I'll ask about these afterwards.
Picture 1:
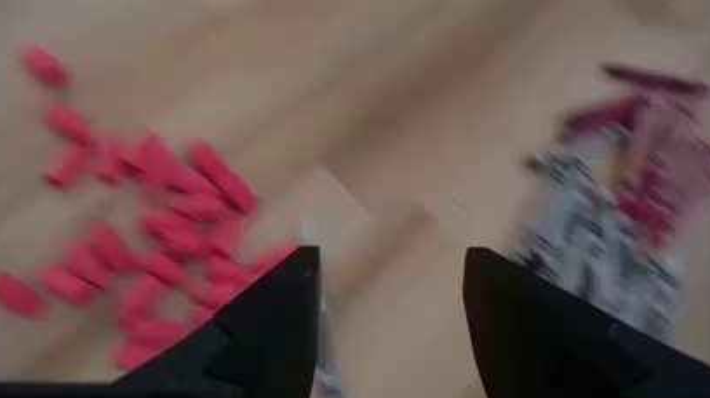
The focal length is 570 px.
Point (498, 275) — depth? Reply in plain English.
Roughly 91 mm.
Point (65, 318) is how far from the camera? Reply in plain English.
About 234 mm.
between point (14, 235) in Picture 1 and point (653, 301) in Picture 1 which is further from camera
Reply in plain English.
Point (653, 301) in Picture 1, it's more distant.
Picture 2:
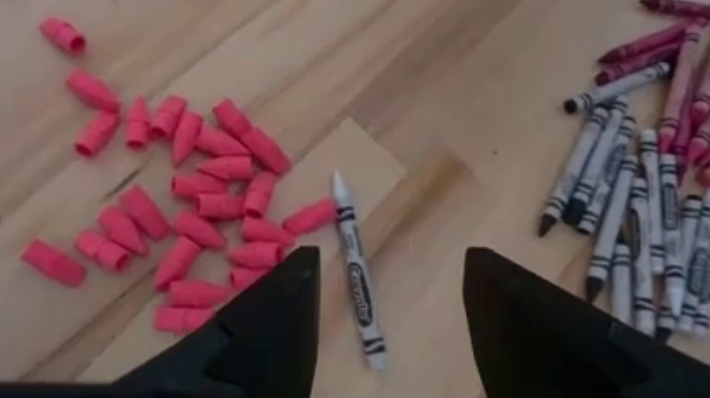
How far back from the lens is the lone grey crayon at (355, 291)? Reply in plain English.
Around 258 mm.
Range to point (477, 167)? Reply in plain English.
297 mm.
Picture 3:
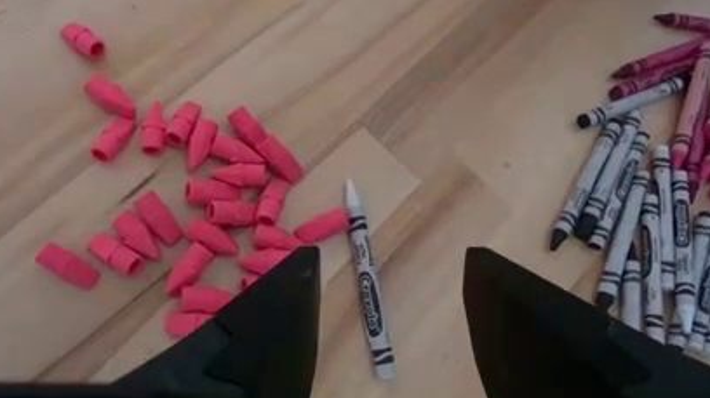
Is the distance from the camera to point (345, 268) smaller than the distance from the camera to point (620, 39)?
Yep.
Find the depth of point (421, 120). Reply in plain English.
Point (421, 120) sits about 299 mm away.
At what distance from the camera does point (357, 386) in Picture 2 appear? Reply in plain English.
251 mm.
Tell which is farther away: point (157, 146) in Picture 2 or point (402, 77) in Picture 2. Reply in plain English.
That would be point (402, 77) in Picture 2.
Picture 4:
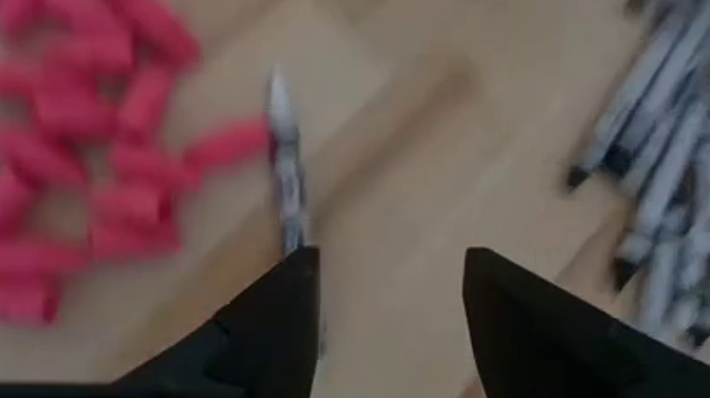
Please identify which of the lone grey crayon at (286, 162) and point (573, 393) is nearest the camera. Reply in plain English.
It's point (573, 393).
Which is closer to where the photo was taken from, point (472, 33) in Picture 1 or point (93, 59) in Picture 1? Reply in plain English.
I'd say point (93, 59) in Picture 1.
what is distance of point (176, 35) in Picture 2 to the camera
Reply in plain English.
Roughly 277 mm from the viewpoint.
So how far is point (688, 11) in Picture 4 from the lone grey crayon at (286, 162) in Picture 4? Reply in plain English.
169 mm or so.
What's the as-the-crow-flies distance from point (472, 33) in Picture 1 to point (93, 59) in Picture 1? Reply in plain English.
That's roughly 224 mm.
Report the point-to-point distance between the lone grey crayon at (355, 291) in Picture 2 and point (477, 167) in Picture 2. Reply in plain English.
95 mm
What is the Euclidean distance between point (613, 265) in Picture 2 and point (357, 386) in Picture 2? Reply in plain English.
It's about 148 mm.
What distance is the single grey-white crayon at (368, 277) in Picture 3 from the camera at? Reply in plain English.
261 mm.
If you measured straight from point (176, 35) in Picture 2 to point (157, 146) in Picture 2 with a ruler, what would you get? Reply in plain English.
Straight line: 61 mm.
